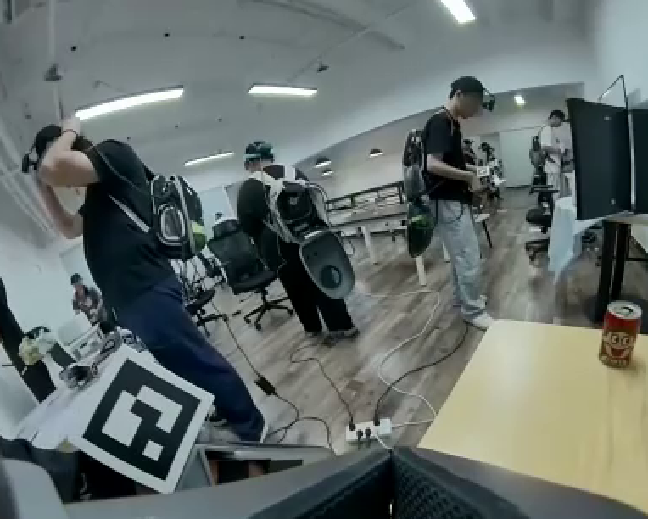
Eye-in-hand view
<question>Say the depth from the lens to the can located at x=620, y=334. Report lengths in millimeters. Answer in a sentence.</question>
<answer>The camera is separated from the can located at x=620, y=334 by 183 millimeters.</answer>
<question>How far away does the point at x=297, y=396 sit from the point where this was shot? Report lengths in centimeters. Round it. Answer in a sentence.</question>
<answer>Measured from the camera, the point at x=297, y=396 is 152 centimeters away.</answer>
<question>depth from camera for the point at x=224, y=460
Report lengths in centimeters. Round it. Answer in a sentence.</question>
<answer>Seen from the camera, the point at x=224, y=460 lies at a depth of 14 centimeters.</answer>
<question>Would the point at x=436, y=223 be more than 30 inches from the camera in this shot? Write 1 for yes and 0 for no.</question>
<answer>1</answer>
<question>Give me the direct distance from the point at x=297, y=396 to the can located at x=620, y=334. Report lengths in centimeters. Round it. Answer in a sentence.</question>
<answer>The distance of the point at x=297, y=396 from the can located at x=620, y=334 is about 166 centimeters.</answer>
